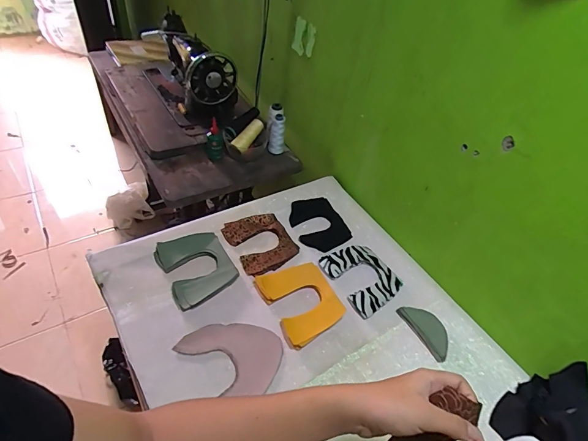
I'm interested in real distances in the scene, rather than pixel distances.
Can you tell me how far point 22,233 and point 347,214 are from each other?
63.96 inches

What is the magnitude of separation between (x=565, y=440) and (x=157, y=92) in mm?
1307

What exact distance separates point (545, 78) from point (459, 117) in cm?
14.9

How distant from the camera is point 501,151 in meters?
0.600

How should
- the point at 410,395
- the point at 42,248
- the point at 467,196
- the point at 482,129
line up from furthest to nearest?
the point at 42,248, the point at 467,196, the point at 482,129, the point at 410,395

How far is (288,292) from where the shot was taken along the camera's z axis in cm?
73.1

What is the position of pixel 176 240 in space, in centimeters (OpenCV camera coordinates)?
(-24.6, 4.2, 77.0)

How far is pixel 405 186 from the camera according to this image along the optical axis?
2.645ft

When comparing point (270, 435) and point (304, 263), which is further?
point (304, 263)

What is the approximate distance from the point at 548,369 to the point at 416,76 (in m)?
0.577

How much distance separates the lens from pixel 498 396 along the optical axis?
0.641 metres

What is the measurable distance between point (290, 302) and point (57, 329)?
116.6 centimetres

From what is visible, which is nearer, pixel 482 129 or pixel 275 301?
pixel 482 129

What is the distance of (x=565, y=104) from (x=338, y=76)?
1.718ft

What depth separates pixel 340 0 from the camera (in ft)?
2.688

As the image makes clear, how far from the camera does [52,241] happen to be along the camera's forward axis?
174.0 centimetres

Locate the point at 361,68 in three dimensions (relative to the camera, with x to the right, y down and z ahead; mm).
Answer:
(154, -350, 846)

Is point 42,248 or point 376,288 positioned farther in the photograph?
point 42,248

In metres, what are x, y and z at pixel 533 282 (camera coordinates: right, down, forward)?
(0.406, 0.104, 0.623)

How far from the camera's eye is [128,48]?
142.8 centimetres

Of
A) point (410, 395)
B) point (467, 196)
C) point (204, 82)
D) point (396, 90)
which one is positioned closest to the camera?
point (410, 395)

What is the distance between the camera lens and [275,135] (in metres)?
1.026

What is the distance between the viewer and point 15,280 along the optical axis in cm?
155.4
